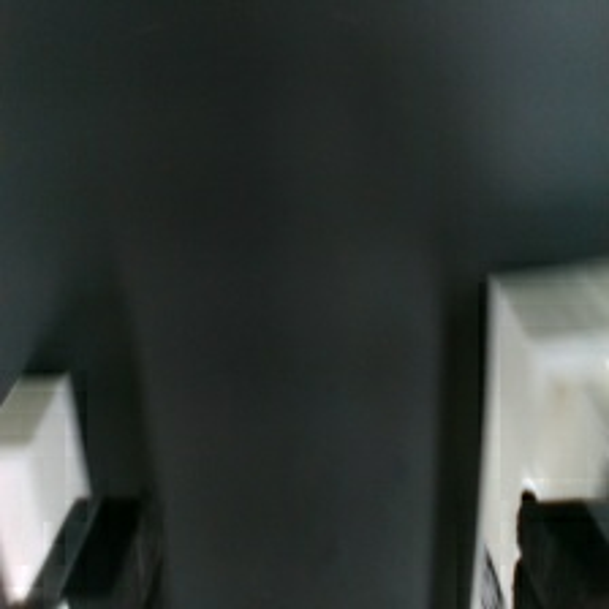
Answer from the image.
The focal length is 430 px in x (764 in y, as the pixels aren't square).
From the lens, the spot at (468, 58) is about 160 mm away.
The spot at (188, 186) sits 168 mm from the camera.
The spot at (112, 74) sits 158 mm from the camera.
